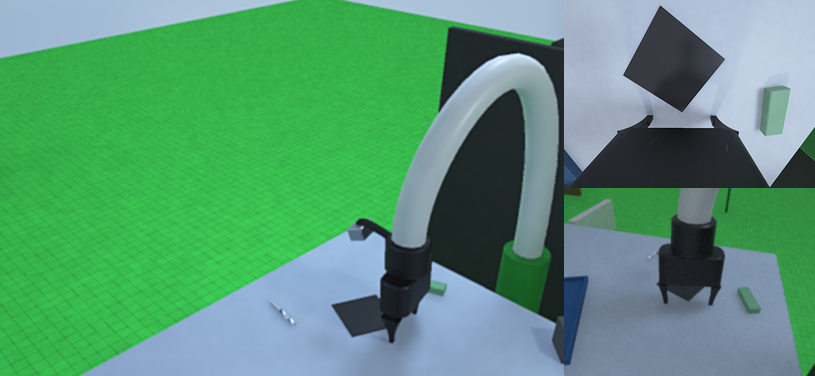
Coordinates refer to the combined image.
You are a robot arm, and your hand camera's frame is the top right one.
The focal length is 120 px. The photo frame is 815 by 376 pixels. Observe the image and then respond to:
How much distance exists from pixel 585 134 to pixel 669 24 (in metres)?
0.20

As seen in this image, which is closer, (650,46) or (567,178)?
(650,46)

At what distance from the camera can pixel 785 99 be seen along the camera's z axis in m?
0.14

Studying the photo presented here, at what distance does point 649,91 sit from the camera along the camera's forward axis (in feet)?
0.50

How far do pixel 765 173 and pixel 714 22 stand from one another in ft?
0.88

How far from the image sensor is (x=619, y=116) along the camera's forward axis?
17.0cm

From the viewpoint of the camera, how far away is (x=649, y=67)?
14.2 cm

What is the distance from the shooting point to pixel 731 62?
14.2 cm

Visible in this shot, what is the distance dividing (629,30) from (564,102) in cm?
13.9

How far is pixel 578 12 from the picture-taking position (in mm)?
122

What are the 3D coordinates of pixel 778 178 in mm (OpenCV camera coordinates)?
(389, 368, 506)

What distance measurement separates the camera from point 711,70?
14.3 centimetres

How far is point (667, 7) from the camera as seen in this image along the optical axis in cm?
12.1

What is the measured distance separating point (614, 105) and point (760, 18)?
0.686 feet

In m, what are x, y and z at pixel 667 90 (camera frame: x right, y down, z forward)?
(-0.029, -0.004, 0.153)

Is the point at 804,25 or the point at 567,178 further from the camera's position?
the point at 567,178
